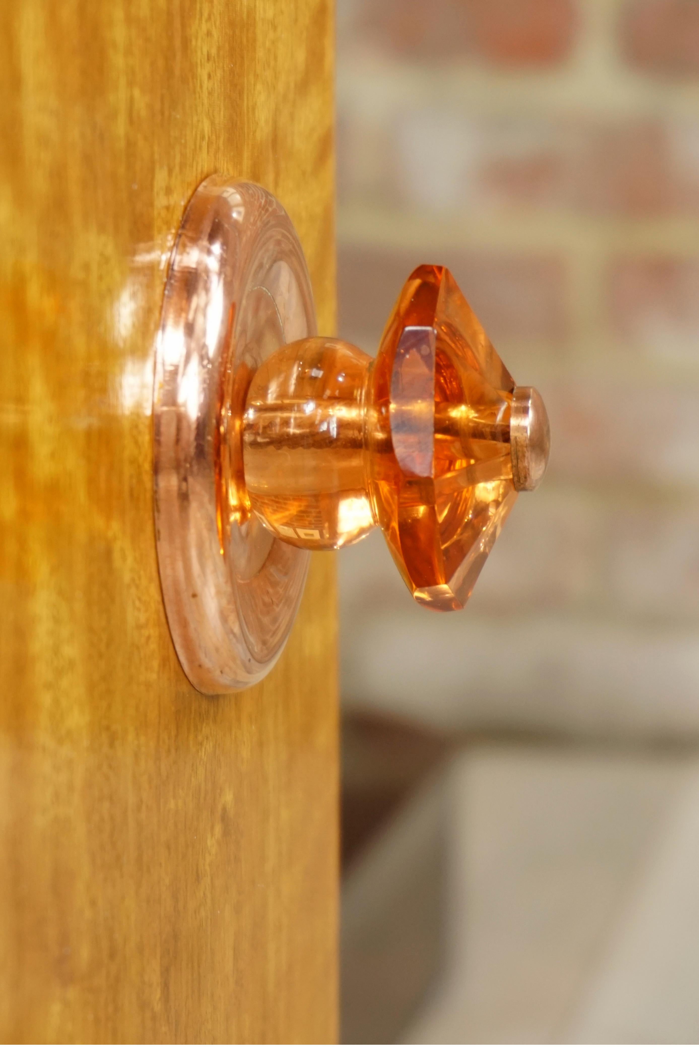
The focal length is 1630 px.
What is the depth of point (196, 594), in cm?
22.0
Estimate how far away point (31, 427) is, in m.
0.19
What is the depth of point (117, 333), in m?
0.20
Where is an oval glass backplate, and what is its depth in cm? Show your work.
Location: (203, 430)
Opposite edges: (215, 690), (228, 179)
Size in the image = √((228 - 215)² + (690 - 179)²) = 511 px
Real size ≈ 7.0 cm
Distance = focal length · real size / size in the image = 1630 · 7.0 / 511 = 22.3 cm
